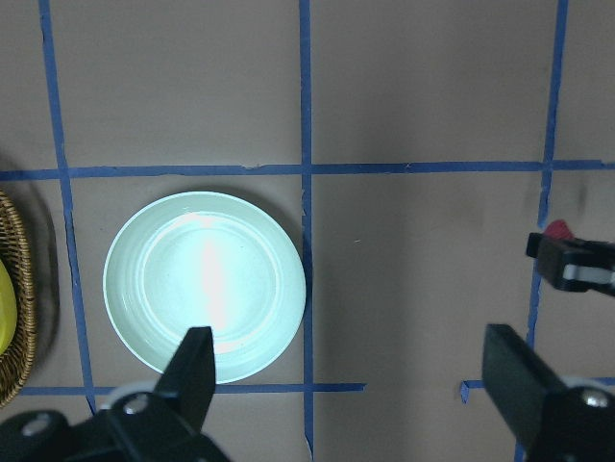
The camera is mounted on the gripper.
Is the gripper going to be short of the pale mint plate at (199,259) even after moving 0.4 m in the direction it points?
No.
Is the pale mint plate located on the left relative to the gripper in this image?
Yes.
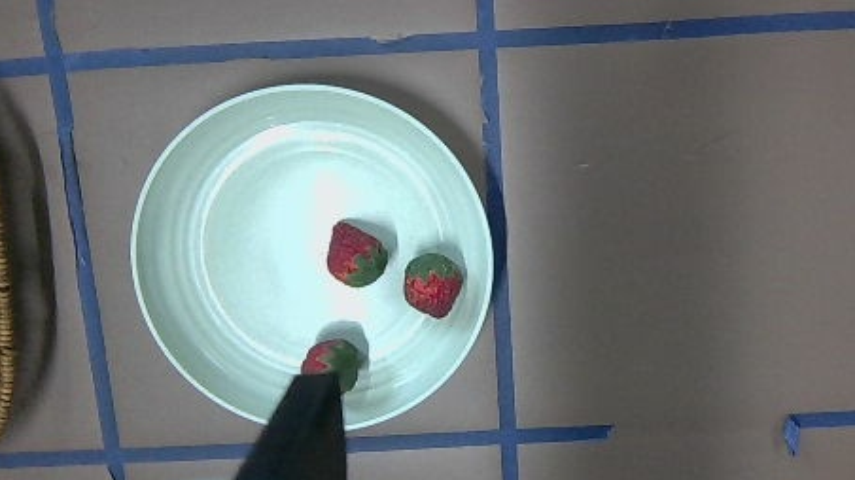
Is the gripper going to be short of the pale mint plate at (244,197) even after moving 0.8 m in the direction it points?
No.
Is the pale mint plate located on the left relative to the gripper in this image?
Yes.
